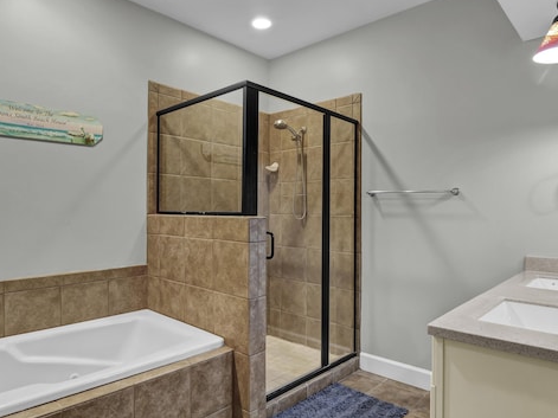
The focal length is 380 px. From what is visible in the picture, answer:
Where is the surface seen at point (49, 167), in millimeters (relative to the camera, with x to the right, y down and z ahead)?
(-1350, -243, 2179)

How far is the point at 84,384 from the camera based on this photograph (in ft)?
4.98

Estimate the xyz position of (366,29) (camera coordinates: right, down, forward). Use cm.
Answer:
(66, -137, 302)

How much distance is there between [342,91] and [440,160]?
38.3 inches

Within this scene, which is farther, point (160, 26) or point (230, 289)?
point (160, 26)

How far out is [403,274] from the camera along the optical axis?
283cm

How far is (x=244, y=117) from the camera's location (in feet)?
7.08

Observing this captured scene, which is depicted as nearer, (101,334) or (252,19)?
(101,334)

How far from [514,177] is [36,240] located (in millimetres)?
2828

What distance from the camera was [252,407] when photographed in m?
2.02

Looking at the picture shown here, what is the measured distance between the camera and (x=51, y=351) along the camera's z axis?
6.81 ft

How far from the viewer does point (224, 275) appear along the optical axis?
2.14 m

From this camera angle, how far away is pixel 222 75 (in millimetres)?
3212

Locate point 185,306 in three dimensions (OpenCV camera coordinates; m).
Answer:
(-0.59, 0.61, 2.38)

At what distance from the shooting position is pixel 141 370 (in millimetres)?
1697

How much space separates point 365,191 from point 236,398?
1.75m

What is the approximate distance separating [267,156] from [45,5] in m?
1.74

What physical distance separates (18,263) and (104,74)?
1.28 m

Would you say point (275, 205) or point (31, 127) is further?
point (275, 205)

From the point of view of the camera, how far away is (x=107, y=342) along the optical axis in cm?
230

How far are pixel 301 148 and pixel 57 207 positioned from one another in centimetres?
178
